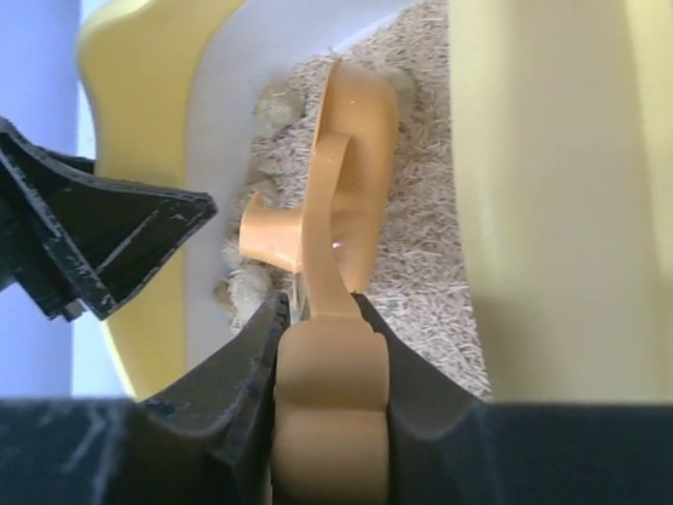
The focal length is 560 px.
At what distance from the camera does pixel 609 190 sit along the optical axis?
15.0cm

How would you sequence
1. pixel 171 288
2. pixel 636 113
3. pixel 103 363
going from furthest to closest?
pixel 103 363
pixel 171 288
pixel 636 113

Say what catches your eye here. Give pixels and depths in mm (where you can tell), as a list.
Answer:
- pale-yellow litter box (551, 110): 141 mm
- orange slotted scoop (344, 166)

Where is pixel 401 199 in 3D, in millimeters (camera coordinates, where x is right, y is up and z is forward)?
(34, 28, 293)

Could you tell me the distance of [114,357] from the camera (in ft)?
0.980

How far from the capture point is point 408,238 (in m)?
0.285

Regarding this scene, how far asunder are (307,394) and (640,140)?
0.428 ft

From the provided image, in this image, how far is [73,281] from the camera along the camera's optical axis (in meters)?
0.246

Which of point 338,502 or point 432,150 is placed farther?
point 432,150

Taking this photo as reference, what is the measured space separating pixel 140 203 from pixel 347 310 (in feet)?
0.623

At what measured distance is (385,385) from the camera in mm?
88

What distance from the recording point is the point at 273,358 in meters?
0.110

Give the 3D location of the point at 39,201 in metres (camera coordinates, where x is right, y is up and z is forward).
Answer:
(-0.124, 0.021, 0.227)

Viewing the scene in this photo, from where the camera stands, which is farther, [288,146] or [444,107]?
[288,146]

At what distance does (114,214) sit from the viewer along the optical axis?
0.262 m

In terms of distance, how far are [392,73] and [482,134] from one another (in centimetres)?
19.3

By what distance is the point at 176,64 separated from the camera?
0.344 metres

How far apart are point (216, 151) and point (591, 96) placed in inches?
10.61
